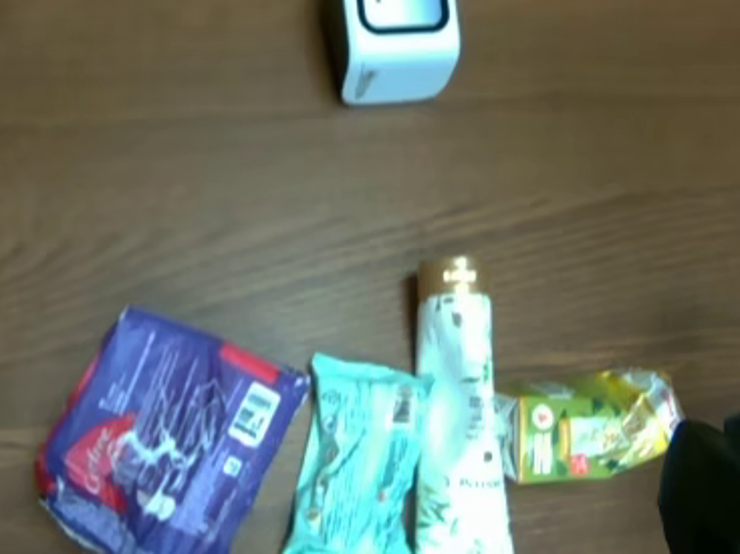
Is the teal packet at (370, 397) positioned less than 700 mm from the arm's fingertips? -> yes
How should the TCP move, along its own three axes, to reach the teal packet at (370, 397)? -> right by 40 mm, down by 214 mm, forward by 261 mm
